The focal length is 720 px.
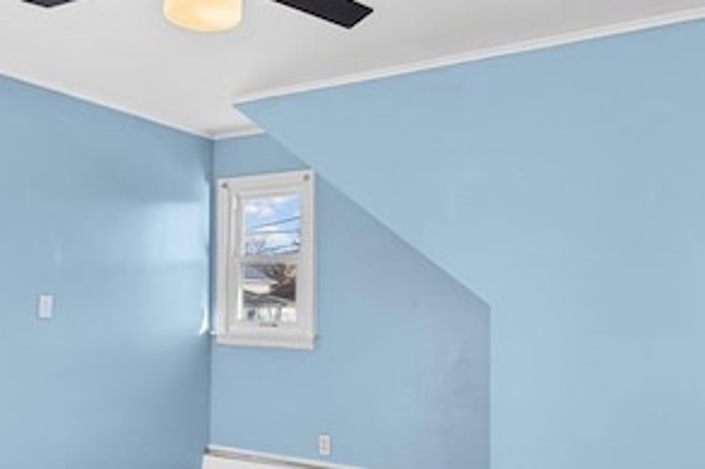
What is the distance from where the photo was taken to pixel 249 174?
483cm

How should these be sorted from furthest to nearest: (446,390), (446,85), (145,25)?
(446,390), (446,85), (145,25)

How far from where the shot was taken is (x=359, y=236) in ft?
14.6

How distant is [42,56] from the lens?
3335 mm

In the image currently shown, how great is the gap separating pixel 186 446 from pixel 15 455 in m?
1.31

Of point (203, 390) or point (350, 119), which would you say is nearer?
point (350, 119)

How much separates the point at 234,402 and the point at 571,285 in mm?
2520

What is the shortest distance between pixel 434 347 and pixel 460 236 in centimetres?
101

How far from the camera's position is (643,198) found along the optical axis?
3017 mm

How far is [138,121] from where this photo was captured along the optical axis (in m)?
4.34

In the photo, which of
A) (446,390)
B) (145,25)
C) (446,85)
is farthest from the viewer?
(446,390)

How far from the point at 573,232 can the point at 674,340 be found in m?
0.58

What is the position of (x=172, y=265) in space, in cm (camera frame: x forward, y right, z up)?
(455, -118, -21)

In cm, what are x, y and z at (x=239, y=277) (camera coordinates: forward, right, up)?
(486, -79, -30)

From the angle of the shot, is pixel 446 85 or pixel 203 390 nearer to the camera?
pixel 446 85

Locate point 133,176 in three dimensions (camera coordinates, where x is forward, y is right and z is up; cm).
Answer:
(428, -134, 35)

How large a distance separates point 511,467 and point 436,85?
179cm

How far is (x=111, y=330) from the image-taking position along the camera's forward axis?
13.3 feet

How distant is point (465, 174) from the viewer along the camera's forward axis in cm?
339

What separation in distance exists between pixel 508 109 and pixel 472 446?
188 cm

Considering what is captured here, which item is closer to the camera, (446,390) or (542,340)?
(542,340)

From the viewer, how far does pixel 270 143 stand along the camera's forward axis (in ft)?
15.6

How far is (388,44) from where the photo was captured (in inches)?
129
